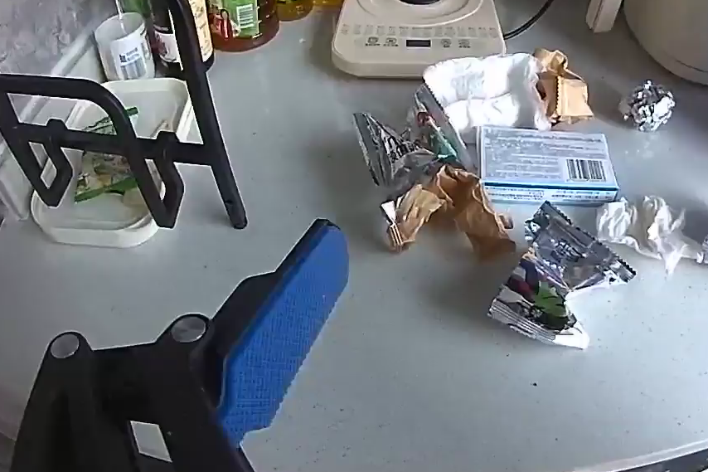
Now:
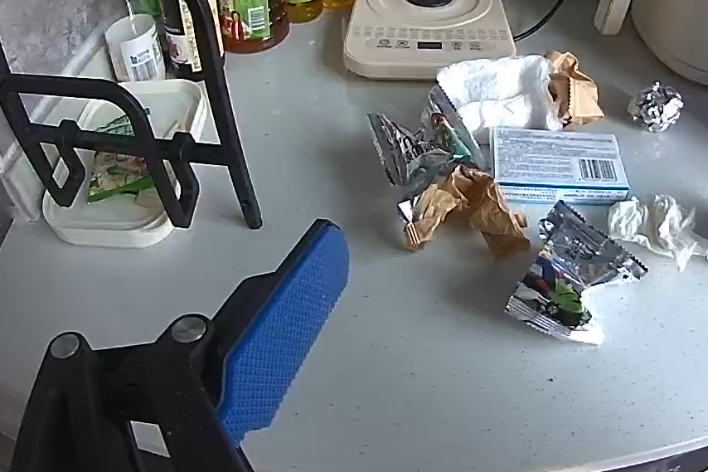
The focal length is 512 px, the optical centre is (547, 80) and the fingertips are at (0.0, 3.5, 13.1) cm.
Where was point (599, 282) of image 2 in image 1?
[585, 285]
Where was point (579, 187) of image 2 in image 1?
[567, 188]
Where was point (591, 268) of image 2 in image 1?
[577, 271]
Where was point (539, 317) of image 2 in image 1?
[523, 320]
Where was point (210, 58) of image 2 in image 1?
[191, 58]
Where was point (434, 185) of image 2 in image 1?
[419, 185]
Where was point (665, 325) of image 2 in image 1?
[654, 329]
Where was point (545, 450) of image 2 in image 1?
[528, 455]
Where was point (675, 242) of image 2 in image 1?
[664, 244]
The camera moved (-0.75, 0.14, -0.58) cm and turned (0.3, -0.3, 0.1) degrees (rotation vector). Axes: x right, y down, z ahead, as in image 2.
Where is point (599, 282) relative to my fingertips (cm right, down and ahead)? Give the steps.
In image 1: (585, 285)
Lens distortion: too large to triangulate
Depth ~ 29.1 cm
Right of the camera ~ 3.2 cm
Down from the camera ~ 12.2 cm
Offset = (right, down, depth) - fingertips = (3.2, 12.2, 29.1) - (0.0, 3.5, 13.1) = (3.2, 8.7, 16.0) cm
Would the fingertips close on that exact spot? no
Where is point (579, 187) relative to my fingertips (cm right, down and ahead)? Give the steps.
In image 1: (567, 188)
Lens distortion: small
With the camera's turn undone = (567, 188) rotated by (-0.3, 0.3, -0.1) degrees = (570, 191)
Parallax in x = 570 - 579 = -9 px, too small to triangulate
Depth ~ 37.9 cm
Right of the camera ~ 2.5 cm
Down from the camera ~ 8.1 cm
Offset = (right, down, depth) - fingertips = (2.5, 8.1, 37.9) - (0.0, 3.5, 13.1) = (2.5, 4.6, 24.8) cm
Would the fingertips close on that exact spot? no
